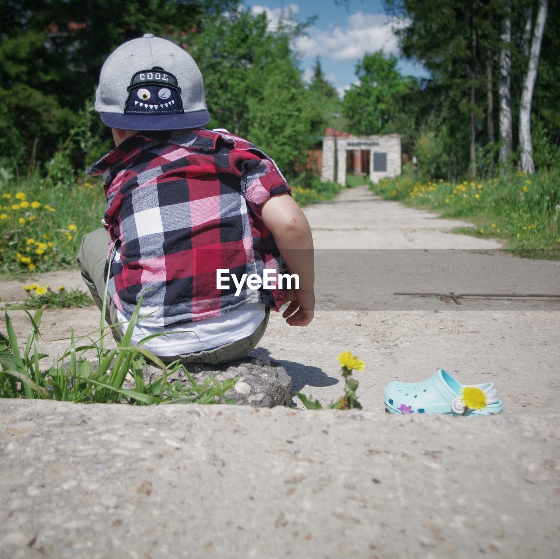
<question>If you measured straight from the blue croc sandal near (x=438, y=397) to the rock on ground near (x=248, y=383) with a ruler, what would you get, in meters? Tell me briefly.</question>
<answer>0.29 meters or so.</answer>
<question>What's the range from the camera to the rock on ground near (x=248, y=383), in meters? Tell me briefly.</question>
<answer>The camera is 1.34 meters from the rock on ground near (x=248, y=383).</answer>
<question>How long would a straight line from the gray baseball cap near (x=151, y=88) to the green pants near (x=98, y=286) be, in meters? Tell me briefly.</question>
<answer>Straight line: 0.36 meters.</answer>
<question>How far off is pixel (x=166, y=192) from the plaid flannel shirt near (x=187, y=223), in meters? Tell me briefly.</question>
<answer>Approximately 0.05 meters.</answer>
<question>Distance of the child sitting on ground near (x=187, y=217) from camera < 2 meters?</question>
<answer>Yes.</answer>
